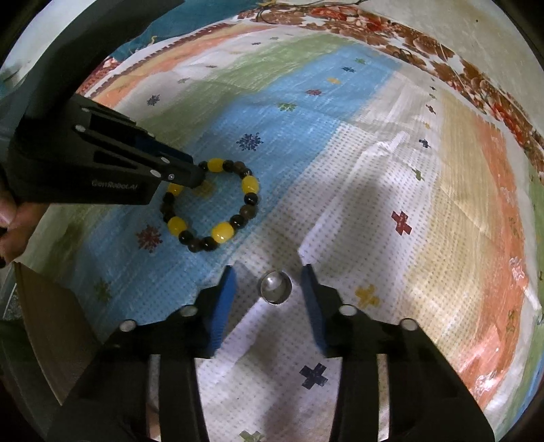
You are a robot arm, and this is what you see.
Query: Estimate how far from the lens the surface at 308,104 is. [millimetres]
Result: I'd estimate 196mm.
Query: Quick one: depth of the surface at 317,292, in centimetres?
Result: Around 9.2cm.
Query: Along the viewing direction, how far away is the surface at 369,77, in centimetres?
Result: Depth: 23.6cm.
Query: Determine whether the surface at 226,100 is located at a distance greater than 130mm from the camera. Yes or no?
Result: yes
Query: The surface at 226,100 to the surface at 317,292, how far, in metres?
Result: That's roughly 0.216m.
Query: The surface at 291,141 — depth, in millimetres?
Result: Depth: 167mm.
